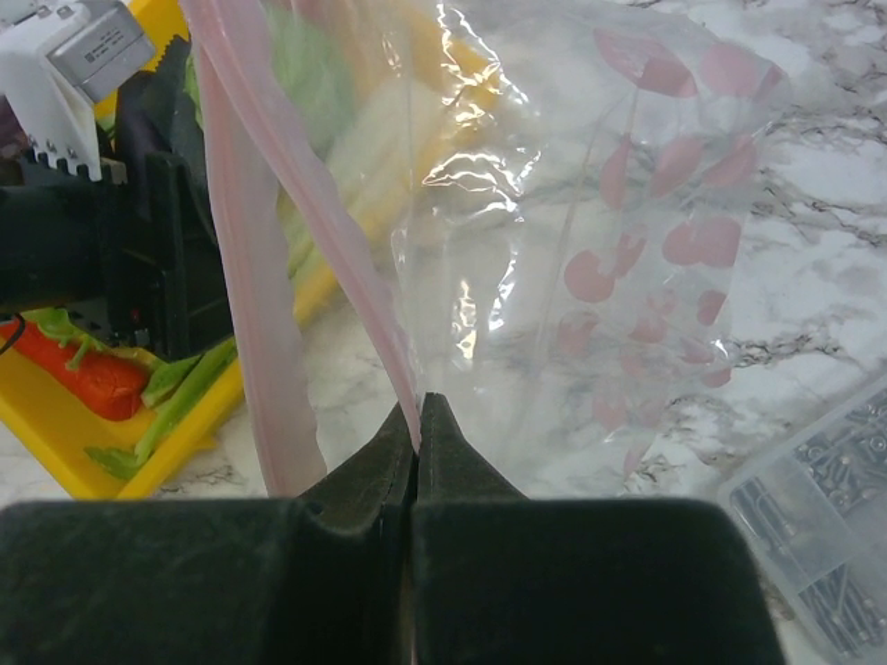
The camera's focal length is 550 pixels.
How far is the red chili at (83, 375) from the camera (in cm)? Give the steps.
Physical size ≈ 9.1 cm
Edge pixels: (20, 353), (141, 397)
Apparent size = √((141 - 20)² + (397 - 353)²) = 129 px
Depth = focal length · physical size / apparent size = 550 · 9.1 / 129 = 38.8 cm
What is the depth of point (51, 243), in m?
0.234
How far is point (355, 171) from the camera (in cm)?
40.3
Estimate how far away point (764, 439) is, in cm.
35.7
